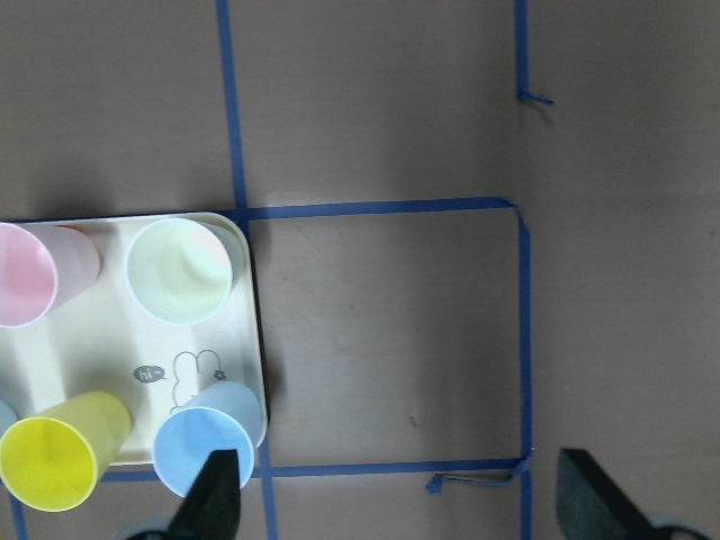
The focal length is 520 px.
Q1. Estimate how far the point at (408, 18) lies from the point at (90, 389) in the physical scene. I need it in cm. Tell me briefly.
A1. Approximately 42.3 centimetres.

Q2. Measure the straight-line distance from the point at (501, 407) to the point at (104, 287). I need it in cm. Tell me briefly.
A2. Somewhere around 36.8 centimetres.

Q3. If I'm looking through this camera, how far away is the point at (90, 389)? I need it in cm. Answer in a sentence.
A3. The camera is 47.0 centimetres from the point at (90, 389).

